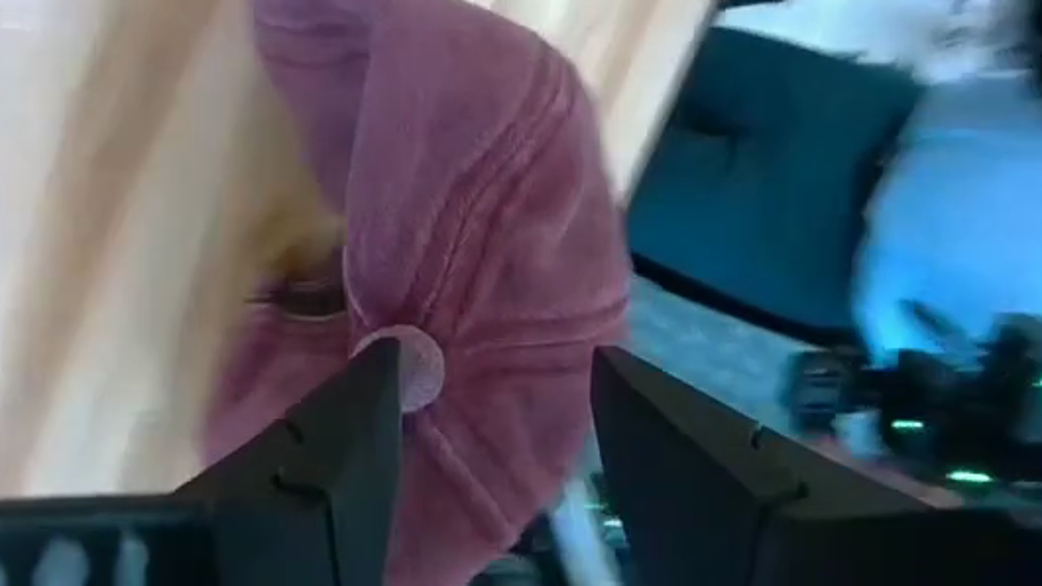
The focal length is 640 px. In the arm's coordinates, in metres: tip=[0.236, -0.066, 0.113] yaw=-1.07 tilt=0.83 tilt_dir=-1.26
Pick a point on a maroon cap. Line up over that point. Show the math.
Maroon cap: pixel (518, 325)
Spot straight below the gripper: (180, 193)
Error right in the image ≈ 0.020 m
Error up in the image ≈ -0.007 m
Image right, in the arm's axes = (cos(yaw), sin(yaw)) = (cos(-1.07), sin(-1.07)) = (0.480, -0.877)
Image up, in the arm's axes = (-sin(yaw), cos(yaw)) = (0.877, 0.480)
Move = error right × image right + error up × image up = 0.020 × (0.480, -0.877) + (-0.007) × (0.877, 0.480) = (0.003, -0.021) m
Goal = tip + move = (0.236, -0.066) + (0.003, -0.021) = (0.239, -0.087) m
Length of the move = √(0.003² + (-0.021)²) = 0.021 m
Already lined up (within 0.02 m)? 0.021 ≥ 0.02, so no
